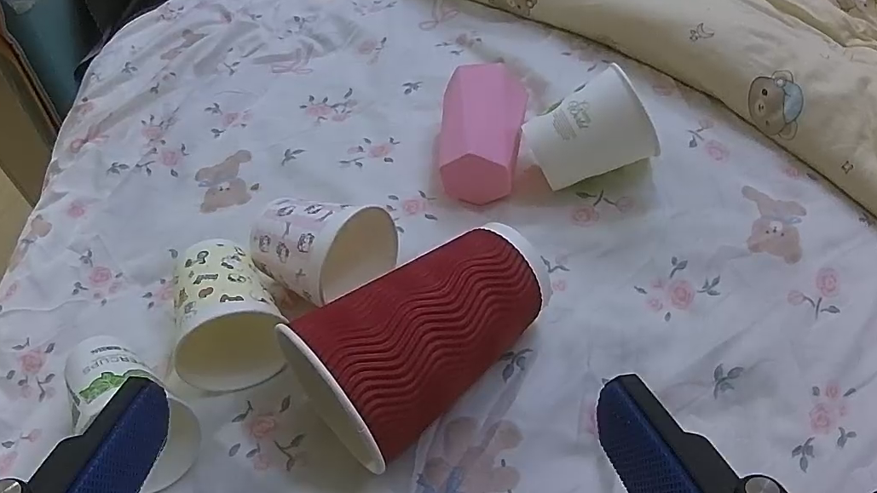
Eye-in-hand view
Moving sideways at a steady speed, the yellow cartoon cup at (x=221, y=318) would exit the picture quickest by heading which way, left or right?
left
Suppose a pointer is wrongly resting on the red ribbed cup at (x=417, y=339) instead of the white cup at (x=596, y=139). To fix it, should it slide left or right in the picture?
right
A box must be placed so both the white cup at (x=596, y=139) and the yellow cartoon cup at (x=221, y=318) are to its right in the image. Which one should it sit just beside, the white cup at (x=596, y=139) or the yellow cartoon cup at (x=221, y=318)?
the yellow cartoon cup
If y increases upward from the bottom of the image, is the y of the pink-print cup at (x=319, y=245) minus the y of the pink faceted cup at (x=481, y=143) negative or positive?
negative
